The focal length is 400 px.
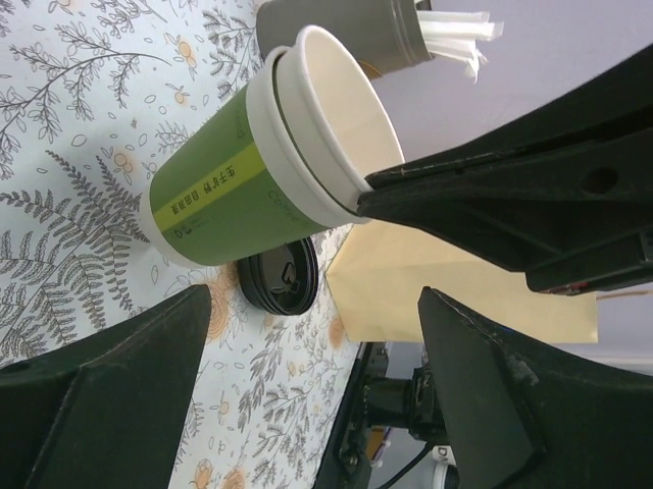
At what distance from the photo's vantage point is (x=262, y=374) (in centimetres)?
35.5

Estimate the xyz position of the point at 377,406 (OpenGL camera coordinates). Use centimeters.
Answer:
(7.5, -20.5, -51.3)

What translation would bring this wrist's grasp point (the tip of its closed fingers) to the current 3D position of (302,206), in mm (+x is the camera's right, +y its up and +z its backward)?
(-5, 35, -15)

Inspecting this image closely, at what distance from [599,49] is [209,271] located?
51.1 cm

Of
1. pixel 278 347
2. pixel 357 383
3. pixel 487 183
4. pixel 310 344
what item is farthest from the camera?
pixel 357 383

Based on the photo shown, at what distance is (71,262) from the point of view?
0.217 metres

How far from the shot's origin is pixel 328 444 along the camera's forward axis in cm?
44.7

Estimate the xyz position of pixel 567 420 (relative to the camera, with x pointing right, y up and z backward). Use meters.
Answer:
(0.039, -0.027, -0.062)

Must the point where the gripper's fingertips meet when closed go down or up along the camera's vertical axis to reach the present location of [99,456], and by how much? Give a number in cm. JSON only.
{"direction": "down", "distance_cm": 2.2}

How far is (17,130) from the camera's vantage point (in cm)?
20.0

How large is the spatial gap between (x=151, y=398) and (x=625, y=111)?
0.507 feet

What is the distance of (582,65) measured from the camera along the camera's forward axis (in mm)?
480

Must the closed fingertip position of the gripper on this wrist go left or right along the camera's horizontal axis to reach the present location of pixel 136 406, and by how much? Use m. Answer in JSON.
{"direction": "left", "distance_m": 0.040}

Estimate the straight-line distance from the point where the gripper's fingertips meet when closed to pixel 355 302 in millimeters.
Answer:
338

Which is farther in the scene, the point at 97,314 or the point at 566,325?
the point at 566,325

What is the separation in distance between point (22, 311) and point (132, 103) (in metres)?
0.145

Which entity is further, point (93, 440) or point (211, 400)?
point (211, 400)

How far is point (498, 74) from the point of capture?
51.4 cm

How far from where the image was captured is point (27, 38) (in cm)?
20.8

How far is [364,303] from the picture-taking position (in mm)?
476

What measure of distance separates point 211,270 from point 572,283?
24.1 cm

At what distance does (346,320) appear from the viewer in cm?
50.3

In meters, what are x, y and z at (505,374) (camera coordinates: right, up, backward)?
(0.039, -0.026, -0.082)

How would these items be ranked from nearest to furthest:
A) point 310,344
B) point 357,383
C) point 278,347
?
point 278,347 < point 310,344 < point 357,383

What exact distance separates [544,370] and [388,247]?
0.408m

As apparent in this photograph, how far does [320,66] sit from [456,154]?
88 mm

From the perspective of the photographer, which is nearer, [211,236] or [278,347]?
[211,236]
